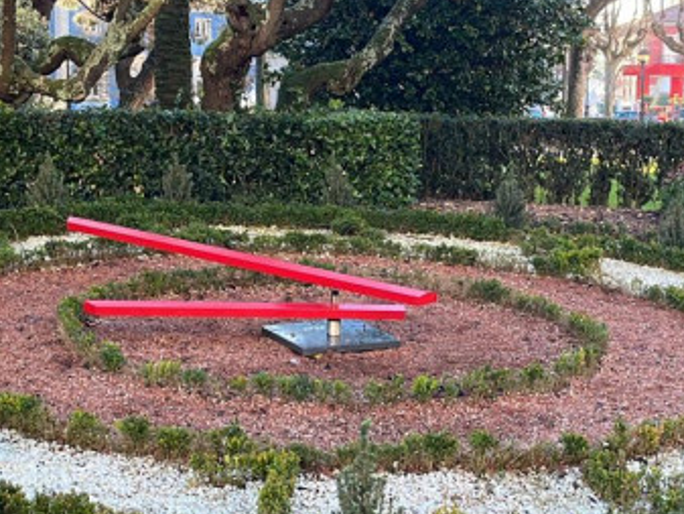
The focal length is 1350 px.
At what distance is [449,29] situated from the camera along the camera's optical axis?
57.3ft

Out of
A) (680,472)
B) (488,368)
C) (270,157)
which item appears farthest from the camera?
(270,157)

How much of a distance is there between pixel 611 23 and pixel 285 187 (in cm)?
3220

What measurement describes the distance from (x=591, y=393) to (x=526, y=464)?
1.24 meters

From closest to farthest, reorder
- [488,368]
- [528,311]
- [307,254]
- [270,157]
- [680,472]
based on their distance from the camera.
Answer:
[680,472] → [488,368] → [528,311] → [307,254] → [270,157]

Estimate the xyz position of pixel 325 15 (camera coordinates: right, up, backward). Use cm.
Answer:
(-20, 292, -1642)

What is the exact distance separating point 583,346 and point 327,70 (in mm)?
8977

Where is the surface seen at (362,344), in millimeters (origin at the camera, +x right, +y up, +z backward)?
(117, -506, -7831)

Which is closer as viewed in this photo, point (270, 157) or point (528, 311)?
point (528, 311)

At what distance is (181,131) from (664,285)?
5.15 meters

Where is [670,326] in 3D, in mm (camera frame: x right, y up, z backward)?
(2180, -458, -8996)

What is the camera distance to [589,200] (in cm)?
1556

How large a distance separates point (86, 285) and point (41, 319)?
997 mm

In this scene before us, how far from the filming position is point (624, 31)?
147ft

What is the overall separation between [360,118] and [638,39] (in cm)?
3190

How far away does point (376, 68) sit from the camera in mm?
17950

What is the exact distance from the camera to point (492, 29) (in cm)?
1744

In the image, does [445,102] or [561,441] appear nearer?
[561,441]

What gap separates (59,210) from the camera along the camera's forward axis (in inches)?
439

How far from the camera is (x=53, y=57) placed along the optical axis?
14107 millimetres

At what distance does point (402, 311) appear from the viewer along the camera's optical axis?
7.75 metres

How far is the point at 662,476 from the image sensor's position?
20.1ft

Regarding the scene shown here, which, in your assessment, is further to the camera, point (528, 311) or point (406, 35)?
point (406, 35)
